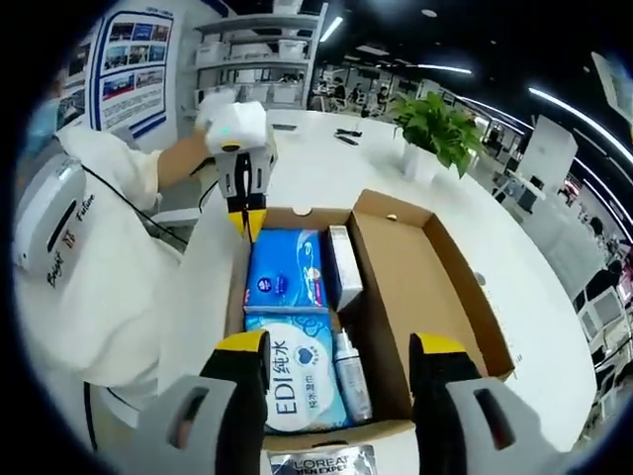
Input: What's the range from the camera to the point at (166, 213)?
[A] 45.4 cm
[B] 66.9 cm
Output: [A]
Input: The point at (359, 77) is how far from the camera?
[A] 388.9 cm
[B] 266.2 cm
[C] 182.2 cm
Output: [A]
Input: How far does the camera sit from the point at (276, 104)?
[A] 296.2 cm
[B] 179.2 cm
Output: [B]
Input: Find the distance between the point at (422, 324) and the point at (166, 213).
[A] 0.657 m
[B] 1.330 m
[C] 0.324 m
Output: [A]
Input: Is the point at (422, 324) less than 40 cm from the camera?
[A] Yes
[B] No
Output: [A]
